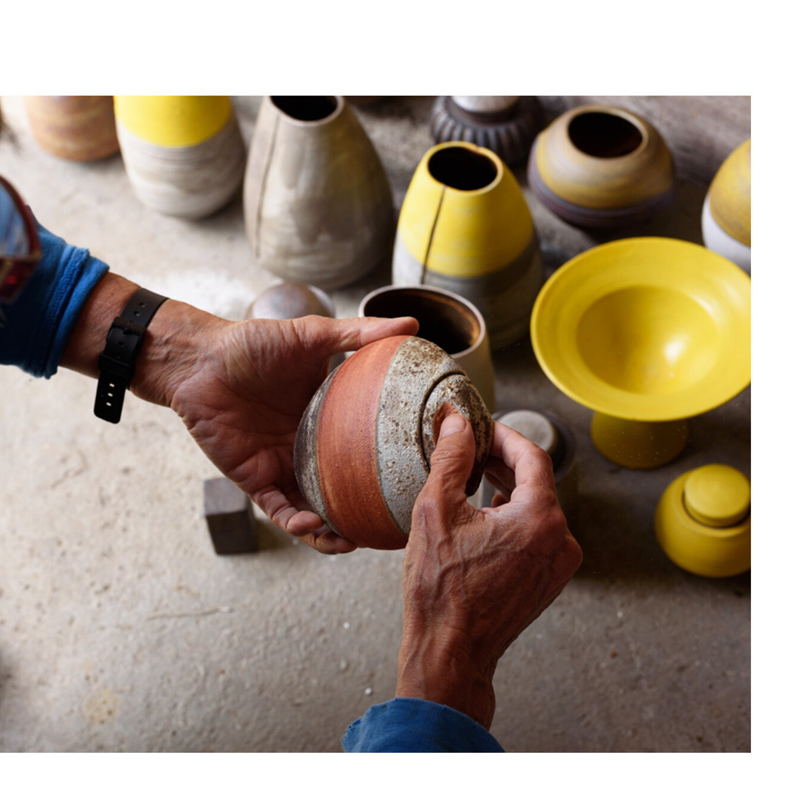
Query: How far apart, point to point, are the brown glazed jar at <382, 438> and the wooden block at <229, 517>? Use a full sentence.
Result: The distance separating the brown glazed jar at <382, 438> and the wooden block at <229, 517> is roughly 17.0 inches.
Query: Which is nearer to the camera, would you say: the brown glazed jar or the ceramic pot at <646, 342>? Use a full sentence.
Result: Weighing the brown glazed jar against the ceramic pot at <646, 342> for camera distance, the nearer is the brown glazed jar.
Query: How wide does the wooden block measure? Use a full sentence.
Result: The real-world width of the wooden block is close to 1.8 inches.
